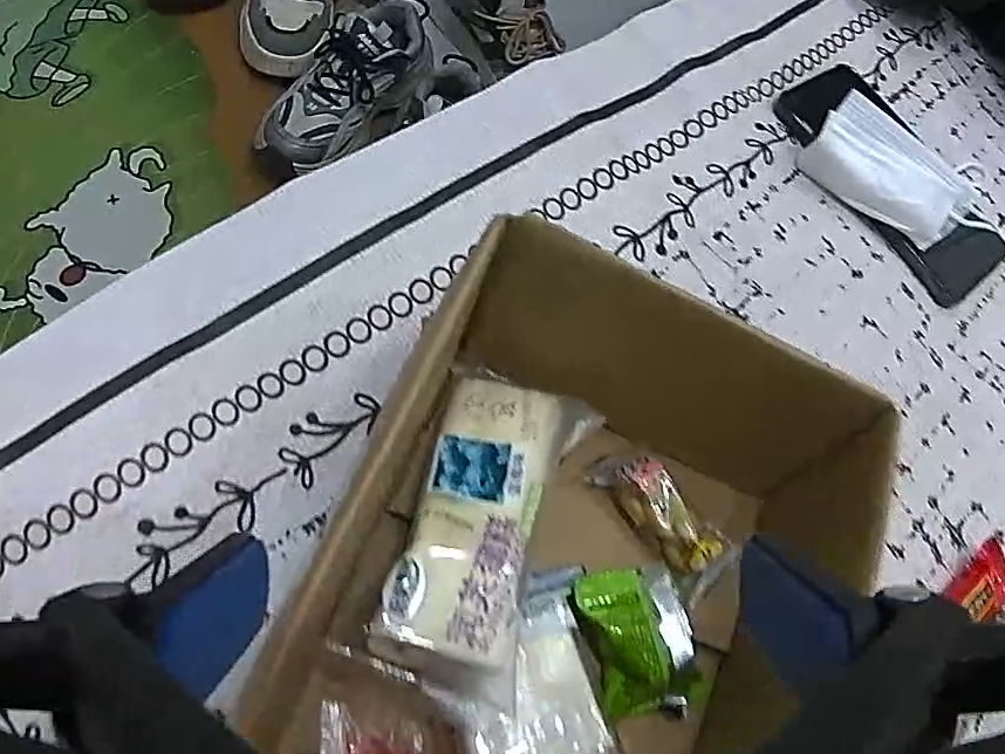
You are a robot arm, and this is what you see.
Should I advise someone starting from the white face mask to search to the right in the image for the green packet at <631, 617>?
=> no
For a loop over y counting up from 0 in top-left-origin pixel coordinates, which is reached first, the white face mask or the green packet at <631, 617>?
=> the white face mask
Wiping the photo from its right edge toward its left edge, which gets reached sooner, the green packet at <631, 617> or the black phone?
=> the black phone
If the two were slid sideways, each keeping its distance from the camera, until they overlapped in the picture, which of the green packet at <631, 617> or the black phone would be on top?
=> the green packet
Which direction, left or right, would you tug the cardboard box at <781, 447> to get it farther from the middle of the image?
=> right
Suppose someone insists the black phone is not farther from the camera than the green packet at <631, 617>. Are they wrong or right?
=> wrong
